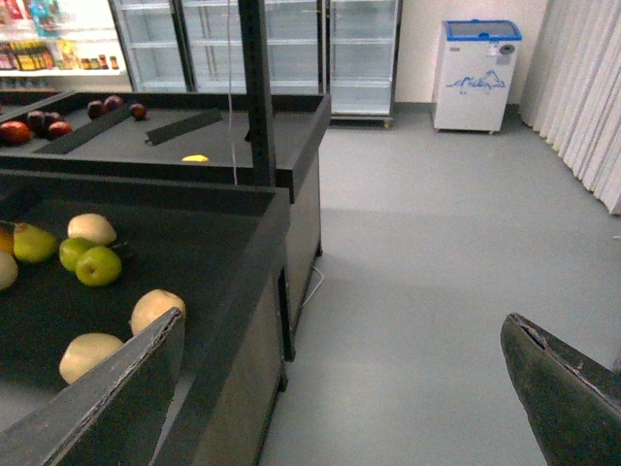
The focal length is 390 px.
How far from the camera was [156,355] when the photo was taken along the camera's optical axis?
3.26 inches

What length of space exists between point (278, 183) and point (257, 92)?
22.5 centimetres

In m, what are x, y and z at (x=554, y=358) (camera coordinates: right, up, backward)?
(0.051, -0.025, -0.081)

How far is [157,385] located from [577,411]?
0.285ft

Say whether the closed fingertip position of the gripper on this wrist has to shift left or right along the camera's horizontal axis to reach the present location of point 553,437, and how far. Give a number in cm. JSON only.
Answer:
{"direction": "right", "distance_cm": 4.4}

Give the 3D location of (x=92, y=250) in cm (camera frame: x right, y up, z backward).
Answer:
(-41.5, -2.5, -73.0)

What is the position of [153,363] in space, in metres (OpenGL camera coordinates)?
(-0.033, -0.027, -0.082)

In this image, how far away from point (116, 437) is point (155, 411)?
14mm

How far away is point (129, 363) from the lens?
0.076 metres

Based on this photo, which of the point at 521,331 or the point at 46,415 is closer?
the point at 46,415

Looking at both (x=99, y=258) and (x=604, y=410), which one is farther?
(x=99, y=258)

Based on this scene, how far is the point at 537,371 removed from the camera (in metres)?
0.086

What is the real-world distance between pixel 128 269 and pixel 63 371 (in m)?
0.266

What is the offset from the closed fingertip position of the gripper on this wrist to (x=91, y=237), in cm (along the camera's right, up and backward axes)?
(-45.3, 2.3, -67.8)

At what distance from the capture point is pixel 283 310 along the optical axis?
122.9cm

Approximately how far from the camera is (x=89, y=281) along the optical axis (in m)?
0.724

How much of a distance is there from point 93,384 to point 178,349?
25mm

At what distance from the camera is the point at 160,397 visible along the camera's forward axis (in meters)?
0.086

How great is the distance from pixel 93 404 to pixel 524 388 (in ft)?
0.299

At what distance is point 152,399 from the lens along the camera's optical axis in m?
0.083

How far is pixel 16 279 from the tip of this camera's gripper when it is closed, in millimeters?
885

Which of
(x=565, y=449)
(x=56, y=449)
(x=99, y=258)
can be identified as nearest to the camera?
(x=56, y=449)

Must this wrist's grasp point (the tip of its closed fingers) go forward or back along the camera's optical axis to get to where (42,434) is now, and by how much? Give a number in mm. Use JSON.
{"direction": "back", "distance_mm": 40}

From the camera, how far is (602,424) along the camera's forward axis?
2.75 inches

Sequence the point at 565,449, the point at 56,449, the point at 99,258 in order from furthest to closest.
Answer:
the point at 99,258, the point at 565,449, the point at 56,449

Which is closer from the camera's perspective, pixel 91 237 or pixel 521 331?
pixel 521 331

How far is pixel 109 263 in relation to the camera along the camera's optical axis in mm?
727
